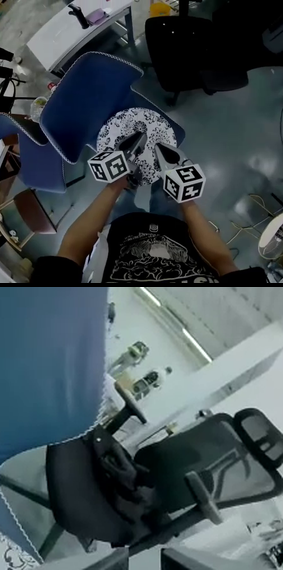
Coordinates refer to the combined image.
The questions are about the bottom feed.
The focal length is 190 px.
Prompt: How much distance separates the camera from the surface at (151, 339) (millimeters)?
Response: 4886 millimeters.

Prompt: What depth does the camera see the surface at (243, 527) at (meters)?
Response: 1.947 meters.

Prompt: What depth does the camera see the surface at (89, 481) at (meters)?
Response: 0.530 meters.

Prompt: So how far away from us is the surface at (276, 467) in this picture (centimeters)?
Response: 65.4 centimeters.

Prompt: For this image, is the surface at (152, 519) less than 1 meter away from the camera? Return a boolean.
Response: True

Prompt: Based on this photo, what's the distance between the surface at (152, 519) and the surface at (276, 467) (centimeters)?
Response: 51.9 centimeters.

